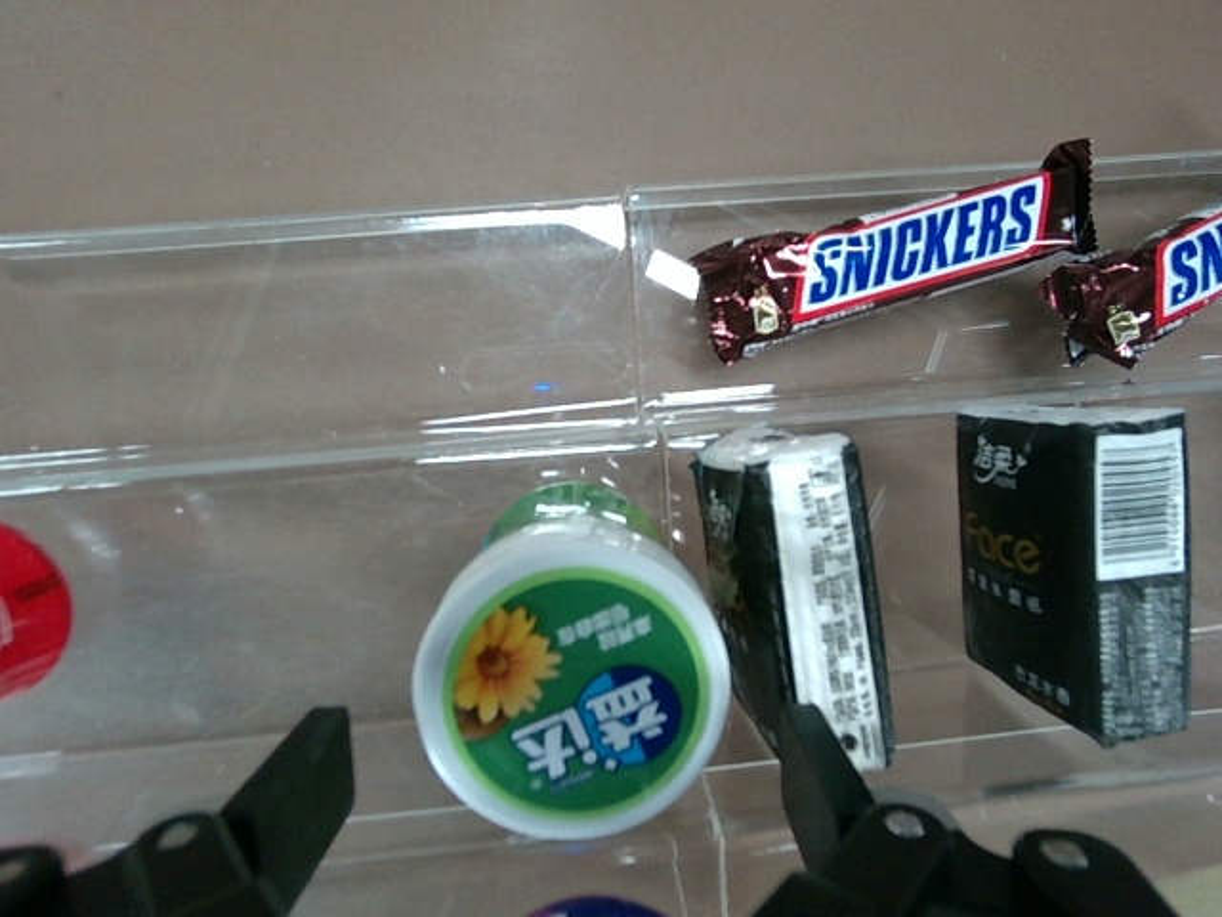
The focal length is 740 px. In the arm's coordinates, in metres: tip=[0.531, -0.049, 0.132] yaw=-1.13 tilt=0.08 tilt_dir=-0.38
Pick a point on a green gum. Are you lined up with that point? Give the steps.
Green gum: pixel (573, 684)
Spot straight below the gripper: (573, 712)
Offset right in the image ≈ 0.001 m
Offset up in the image ≈ 0.016 m
Image right, in the arm's axes = (cos(yaw), sin(yaw)) = (cos(-1.13), sin(-1.13)) = (0.427, -0.904)
Image up, in the arm's axes = (-sin(yaw), cos(yaw)) = (0.904, 0.427)
Move = offset right * image right + offset up * image up = 0.001 * (0.427, -0.904) + 0.016 * (0.904, 0.427) = (0.015, 0.006) m
Target = tip + move = (0.531, -0.049) + (0.015, 0.006) = (0.546, -0.043) m
Distance to move = sqrt(0.015^2 + 0.006^2) = 0.016 m
Lined up (within 0.02 m)? 0.016 < 0.02, so yes
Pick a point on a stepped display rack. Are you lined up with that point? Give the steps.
Stepped display rack: pixel (382, 342)
Spot straight below the gripper: (573, 712)
Offset right in the image ≈ -0.072 m
Offset up in the image ≈ 0.089 m
Image right, in the arm's axes = (cos(yaw), sin(yaw)) = (cos(-1.13), sin(-1.13)) = (0.427, -0.904)
Image up, in the arm's axes = (-sin(yaw), cos(yaw)) = (0.904, 0.427)
Move = offset right * image right + offset up * image up = -0.072 * (0.427, -0.904) + 0.089 * (0.904, 0.427) = (0.050, 0.103) m
Target = tip + move = (0.531, -0.049) + (0.050, 0.103) = (0.581, 0.054) m
Distance to move = sqrt(0.050^2 + 0.103^2) = 0.114 m
Lined up (within 0.02 m)? 0.114 >= 0.02, so no
